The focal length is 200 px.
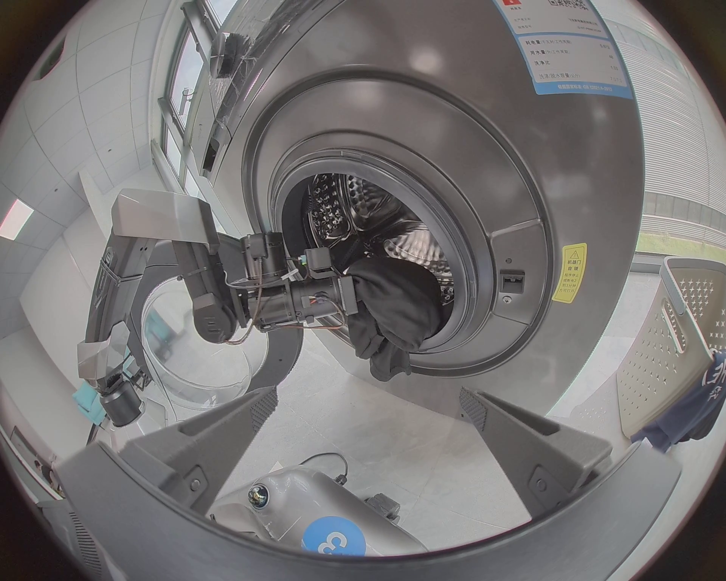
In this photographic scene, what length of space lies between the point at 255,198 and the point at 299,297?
0.186 meters

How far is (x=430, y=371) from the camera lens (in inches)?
12.83

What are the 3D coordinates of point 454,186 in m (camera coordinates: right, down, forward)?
(0.067, -0.077, 0.127)

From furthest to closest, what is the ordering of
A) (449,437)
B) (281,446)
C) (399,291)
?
1. (281,446)
2. (449,437)
3. (399,291)

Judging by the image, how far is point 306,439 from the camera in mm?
540

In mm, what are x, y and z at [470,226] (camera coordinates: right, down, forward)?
(85, -51, 140)

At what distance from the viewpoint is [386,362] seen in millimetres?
285

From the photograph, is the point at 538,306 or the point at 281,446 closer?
the point at 538,306

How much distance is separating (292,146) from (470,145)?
0.175 m

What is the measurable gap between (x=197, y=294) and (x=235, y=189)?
0.205 metres

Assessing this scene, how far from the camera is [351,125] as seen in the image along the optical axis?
13.1cm

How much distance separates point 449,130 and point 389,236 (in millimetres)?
471

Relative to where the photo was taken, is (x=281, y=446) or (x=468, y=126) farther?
(x=281, y=446)

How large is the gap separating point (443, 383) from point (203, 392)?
0.546m

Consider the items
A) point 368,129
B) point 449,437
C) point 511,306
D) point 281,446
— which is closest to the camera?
point 368,129

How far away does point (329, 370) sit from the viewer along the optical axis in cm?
75.2

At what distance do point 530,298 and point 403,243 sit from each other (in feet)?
1.455

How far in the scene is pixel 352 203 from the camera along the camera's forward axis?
56.4 cm

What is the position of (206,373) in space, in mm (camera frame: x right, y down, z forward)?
(-377, 199, 372)

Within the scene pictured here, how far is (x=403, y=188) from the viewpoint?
145mm

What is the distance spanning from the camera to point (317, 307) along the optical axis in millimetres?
243

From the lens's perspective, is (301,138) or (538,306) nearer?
(538,306)

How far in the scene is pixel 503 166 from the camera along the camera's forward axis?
95 millimetres
